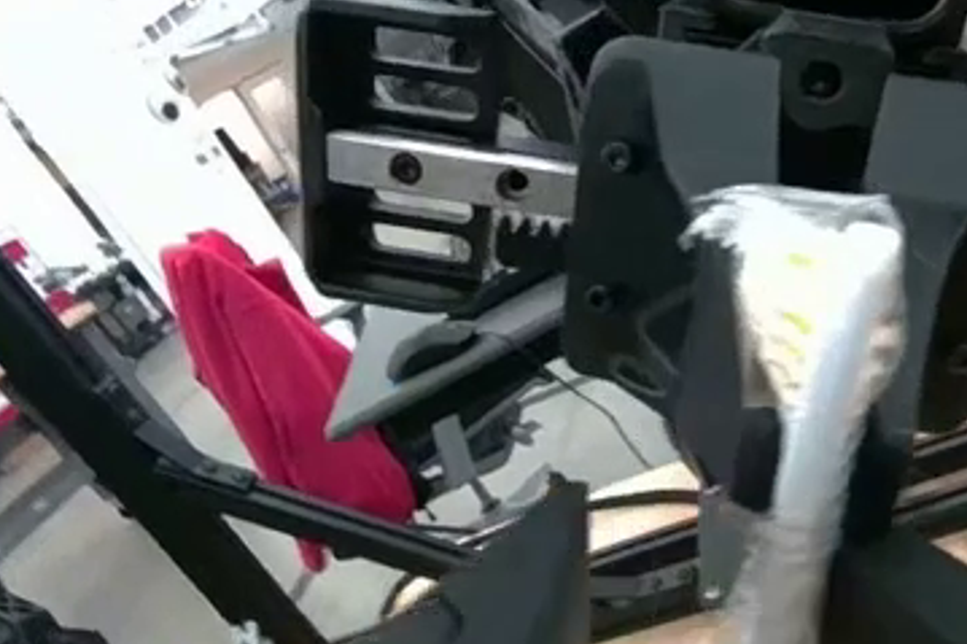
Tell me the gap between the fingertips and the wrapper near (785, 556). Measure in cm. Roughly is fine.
2cm
